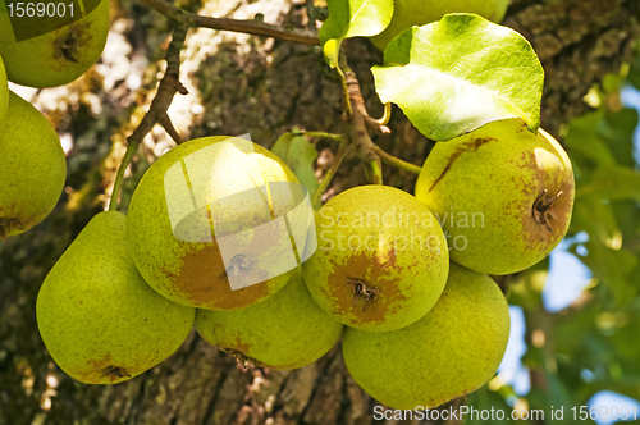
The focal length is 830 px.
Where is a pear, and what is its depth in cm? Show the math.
Pixel: (218, 223)
Edges: (127, 241), (310, 206)
Apparent span = √((310 − 127)² + (241 − 206)²) = 186 px
Physical span ≈ 6.8 cm
Depth = focal length × physical span ÷ apparent span = 830 × 6.8 ÷ 186 = 30.3 cm
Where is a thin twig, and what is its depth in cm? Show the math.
Pixel: (155, 106)
Edges: (109, 209), (186, 27)
Apparent span = √((186 − 109)² + (209 − 27)²) = 198 px
Physical span ≈ 8.4 cm
Depth = focal length × physical span ÷ apparent span = 830 × 8.4 ÷ 198 = 35.2 cm
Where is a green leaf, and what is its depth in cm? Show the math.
Pixel: (461, 76)
Edges: (371, 71), (543, 78)
Apparent span = √((543 − 371)² + (78 − 71)²) = 172 px
Physical span ≈ 6.5 cm
Depth = focal length × physical span ÷ apparent span = 830 × 6.5 ÷ 172 = 31.4 cm
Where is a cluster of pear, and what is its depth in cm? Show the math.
Pixel: (328, 273)
Edges: (40, 296), (562, 234)
Apparent span = √((562 − 40)² + (296 − 234)²) = 526 px
Physical span ≈ 20.5 cm
Depth = focal length × physical span ÷ apparent span = 830 × 20.5 ÷ 526 = 32.3 cm
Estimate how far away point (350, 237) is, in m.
0.310
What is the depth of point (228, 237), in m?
0.294
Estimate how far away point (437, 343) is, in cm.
33.4
